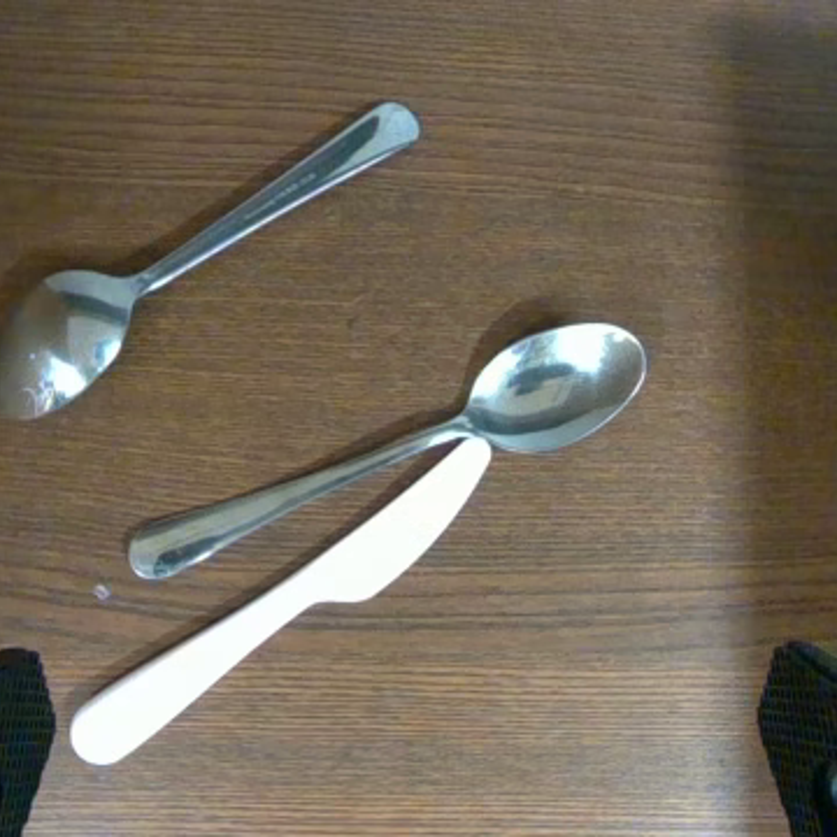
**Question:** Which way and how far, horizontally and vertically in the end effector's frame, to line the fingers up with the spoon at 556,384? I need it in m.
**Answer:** right 0.053, down 0.038

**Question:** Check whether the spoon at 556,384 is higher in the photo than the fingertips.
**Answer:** yes

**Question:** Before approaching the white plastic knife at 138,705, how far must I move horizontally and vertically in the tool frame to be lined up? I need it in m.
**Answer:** left 0.095, down 0.133

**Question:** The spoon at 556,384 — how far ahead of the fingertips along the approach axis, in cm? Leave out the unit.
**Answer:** 18.5

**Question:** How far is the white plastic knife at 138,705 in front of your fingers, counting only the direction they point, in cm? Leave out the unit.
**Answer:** 12.1

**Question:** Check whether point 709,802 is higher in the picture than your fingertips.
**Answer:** no

